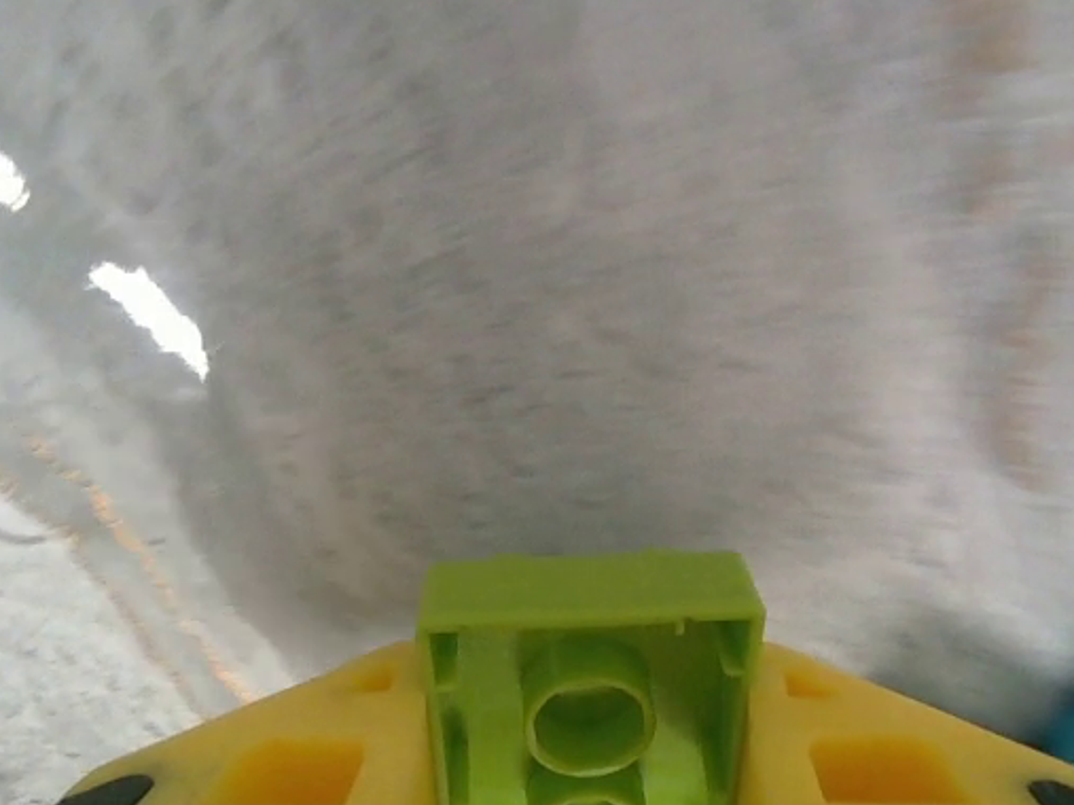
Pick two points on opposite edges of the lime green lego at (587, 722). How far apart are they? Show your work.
Actual size ≈ 2.7 cm
Endpoints: (431, 722), (744, 722)
Size in the image = 744 - 431 = 313 px
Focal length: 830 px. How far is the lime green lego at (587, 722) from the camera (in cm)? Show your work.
Distance from the camera = focal length × actual size / size in the image = 830 × 2.7 / 313 = 7.2 cm
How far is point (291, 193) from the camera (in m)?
0.083
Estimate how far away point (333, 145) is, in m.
0.082
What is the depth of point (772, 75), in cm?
8.6
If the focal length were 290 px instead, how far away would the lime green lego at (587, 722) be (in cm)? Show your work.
Distance from the camera = focal length × actual size / size in the image = 290 × 2.7 / 313 = 2.5 cm
